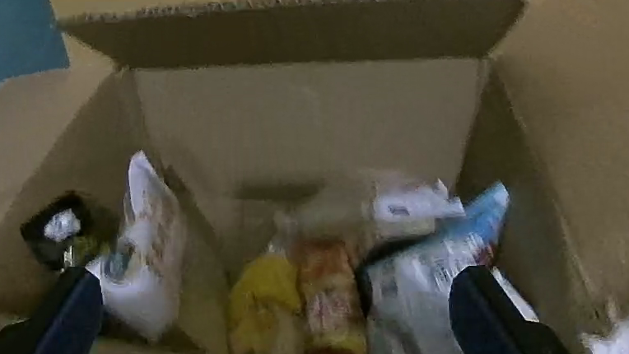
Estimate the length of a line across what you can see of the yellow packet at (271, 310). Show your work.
True size: about 4.2 cm
Endpoints: (226, 310), (302, 310)
Apparent size = 302 - 226 = 76 px
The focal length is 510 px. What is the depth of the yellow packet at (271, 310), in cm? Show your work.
Distance from the camera = focal length * true size / apparent size = 510 * 4.2 / 76 = 28.2 cm
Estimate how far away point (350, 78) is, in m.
0.35
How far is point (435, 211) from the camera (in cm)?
26.9
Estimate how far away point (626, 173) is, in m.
0.18
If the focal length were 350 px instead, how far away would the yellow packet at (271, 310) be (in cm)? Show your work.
Distance from the camera = focal length * true size / apparent size = 350 * 4.2 / 76 = 19.3 cm
